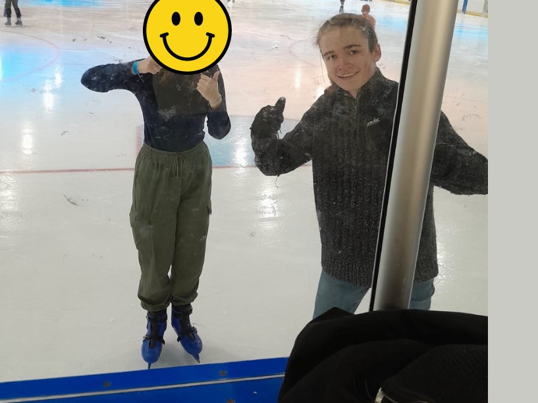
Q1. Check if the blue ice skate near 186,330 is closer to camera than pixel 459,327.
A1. No.

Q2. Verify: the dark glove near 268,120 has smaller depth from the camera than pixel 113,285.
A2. Yes.

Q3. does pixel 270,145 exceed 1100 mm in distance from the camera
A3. Yes.

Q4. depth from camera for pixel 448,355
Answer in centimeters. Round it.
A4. The range from the camera to pixel 448,355 is 157 cm.

